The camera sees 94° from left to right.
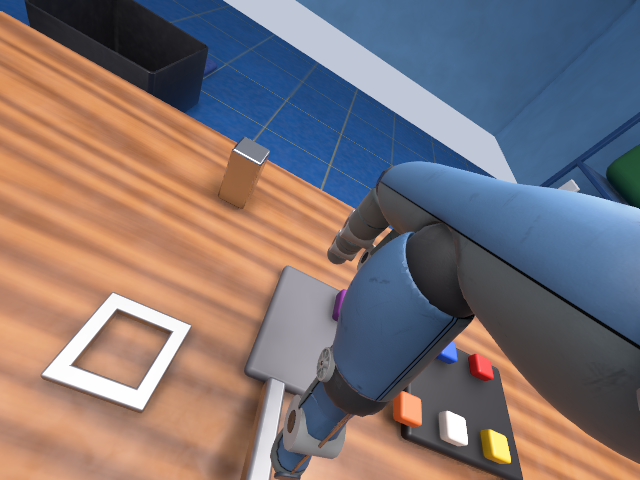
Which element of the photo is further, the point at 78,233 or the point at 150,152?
the point at 150,152

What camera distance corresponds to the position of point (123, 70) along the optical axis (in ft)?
4.40

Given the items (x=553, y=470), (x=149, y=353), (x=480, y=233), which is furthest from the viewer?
(x=553, y=470)

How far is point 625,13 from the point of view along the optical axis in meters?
3.95

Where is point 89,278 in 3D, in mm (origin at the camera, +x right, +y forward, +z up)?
(-278, 357, -46)

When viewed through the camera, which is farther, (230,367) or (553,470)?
(553,470)

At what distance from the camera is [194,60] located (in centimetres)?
162.0

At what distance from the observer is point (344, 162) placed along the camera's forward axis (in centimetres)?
237.2

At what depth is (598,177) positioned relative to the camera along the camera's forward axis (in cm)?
253.1

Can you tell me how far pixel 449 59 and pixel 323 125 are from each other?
351.1cm

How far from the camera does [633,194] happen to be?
221.3cm

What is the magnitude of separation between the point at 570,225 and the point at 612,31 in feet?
20.38

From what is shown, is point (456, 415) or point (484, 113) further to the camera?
point (484, 113)

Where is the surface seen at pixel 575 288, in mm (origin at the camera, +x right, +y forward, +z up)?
(57, 66, -11)

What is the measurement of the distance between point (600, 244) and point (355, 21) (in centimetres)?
573.9

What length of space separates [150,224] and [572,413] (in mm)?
481

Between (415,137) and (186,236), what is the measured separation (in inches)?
137.69

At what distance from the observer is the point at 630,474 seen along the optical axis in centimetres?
59.1

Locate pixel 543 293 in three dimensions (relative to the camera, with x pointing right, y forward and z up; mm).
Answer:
(54, 72, -13)

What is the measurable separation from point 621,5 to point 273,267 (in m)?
6.22

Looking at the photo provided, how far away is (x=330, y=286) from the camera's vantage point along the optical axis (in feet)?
1.63

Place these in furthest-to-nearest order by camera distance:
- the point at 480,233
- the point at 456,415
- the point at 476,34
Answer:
the point at 476,34 → the point at 456,415 → the point at 480,233

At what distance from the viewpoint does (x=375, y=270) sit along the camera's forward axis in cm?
12.3
